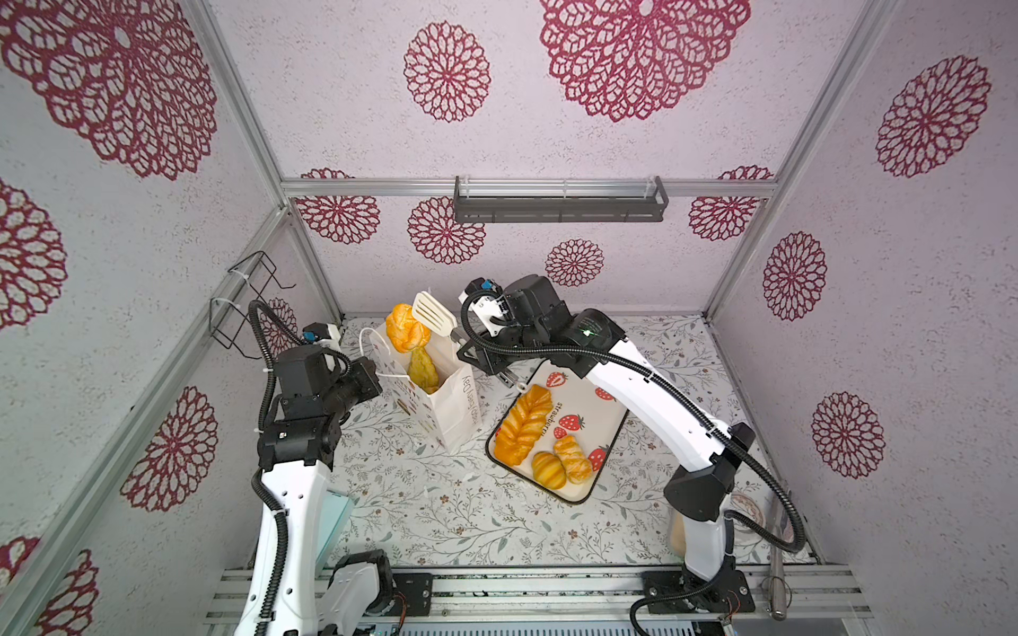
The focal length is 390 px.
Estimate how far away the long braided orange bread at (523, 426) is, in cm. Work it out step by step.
True span ≈ 22.6 cm
Edges: (501, 464), (545, 387)
Span in the image = √((545 − 501)² + (464 − 387)²) = 89 px
Depth = focal length × true span ÷ span in the image = 390 × 22.6 ÷ 89 = 99.0 cm
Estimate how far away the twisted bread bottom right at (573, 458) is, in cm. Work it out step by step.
True span ≈ 11.1 cm
Edges: (562, 436), (584, 481)
Span in the image = √((584 − 562)² + (481 − 436)²) = 50 px
Depth = focal length × true span ÷ span in the image = 390 × 11.1 ÷ 50 = 86.6 cm
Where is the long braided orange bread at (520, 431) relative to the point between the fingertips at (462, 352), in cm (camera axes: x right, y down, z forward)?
11.2, 19.1, 24.7
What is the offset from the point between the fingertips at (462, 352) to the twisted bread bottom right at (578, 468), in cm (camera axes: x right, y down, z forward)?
23.9, 26.0, 17.5
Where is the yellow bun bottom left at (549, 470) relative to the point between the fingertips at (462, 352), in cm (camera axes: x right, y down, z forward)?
17.3, 26.2, 16.7
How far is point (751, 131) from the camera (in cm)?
87.2
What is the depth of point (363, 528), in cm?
83.8
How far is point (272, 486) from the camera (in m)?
0.450
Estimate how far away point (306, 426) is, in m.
0.489
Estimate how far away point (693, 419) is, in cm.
48.1
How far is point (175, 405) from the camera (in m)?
0.674
